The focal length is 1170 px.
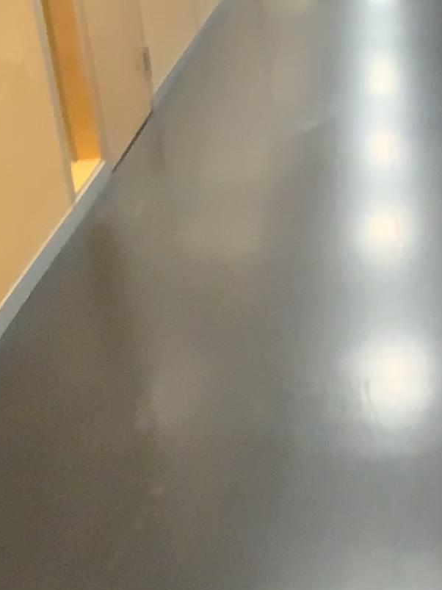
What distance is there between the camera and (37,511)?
261cm

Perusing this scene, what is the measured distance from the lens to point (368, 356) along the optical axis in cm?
305

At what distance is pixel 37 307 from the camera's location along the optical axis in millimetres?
3687

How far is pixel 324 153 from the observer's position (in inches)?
184

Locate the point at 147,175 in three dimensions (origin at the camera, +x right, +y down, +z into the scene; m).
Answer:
(-0.29, -0.49, 4.73)

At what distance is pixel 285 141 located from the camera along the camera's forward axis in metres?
4.87

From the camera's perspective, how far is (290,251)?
3784 mm

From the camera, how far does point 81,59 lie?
4525 mm

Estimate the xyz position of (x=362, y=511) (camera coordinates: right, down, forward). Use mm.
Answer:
(295, 447, 2438)

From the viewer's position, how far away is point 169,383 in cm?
306

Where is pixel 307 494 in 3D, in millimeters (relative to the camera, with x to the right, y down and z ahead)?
(186, 426, 2522)

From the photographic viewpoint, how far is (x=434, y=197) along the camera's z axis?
408 cm
